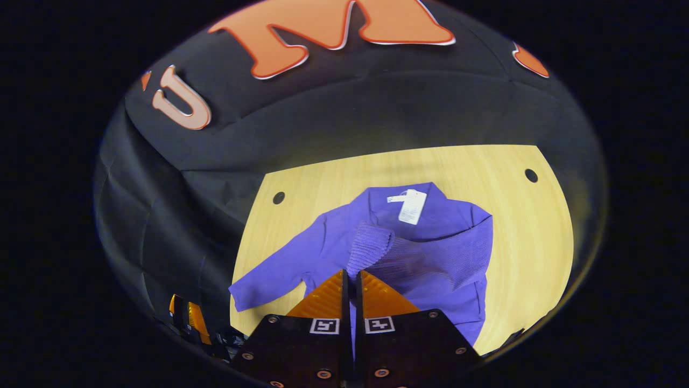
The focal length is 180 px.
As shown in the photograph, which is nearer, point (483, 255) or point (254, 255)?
point (483, 255)

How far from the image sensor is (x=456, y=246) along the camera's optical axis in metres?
0.30

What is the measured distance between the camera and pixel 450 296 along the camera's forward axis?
0.25 metres

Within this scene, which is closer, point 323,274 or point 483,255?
point 483,255

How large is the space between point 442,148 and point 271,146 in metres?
0.54

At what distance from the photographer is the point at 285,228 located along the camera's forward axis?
50.7 cm

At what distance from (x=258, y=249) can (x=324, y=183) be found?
0.34 meters

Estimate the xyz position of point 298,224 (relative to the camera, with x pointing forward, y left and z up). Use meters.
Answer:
(0.498, 0.141, -0.088)

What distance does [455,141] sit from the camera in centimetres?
41.0

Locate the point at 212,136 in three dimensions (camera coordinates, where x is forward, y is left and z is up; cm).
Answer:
(38.5, 41.2, 21.8)

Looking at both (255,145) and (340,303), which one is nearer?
(340,303)

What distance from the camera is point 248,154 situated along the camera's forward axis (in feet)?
1.68

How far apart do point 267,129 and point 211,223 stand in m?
0.71

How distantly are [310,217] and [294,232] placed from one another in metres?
0.07

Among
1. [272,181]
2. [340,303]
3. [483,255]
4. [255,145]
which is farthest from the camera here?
[272,181]

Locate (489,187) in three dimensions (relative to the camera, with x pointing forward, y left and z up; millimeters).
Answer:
(347, -391, 35)

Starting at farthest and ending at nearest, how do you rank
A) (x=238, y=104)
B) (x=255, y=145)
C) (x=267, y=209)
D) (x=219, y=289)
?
(x=219, y=289) → (x=267, y=209) → (x=255, y=145) → (x=238, y=104)

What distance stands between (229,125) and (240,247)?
0.47 meters

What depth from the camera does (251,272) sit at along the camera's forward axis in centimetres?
45.1

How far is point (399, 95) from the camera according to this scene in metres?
0.27

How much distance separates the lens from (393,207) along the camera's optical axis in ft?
1.37

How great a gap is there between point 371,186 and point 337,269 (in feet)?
0.88

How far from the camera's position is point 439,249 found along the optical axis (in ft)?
1.00
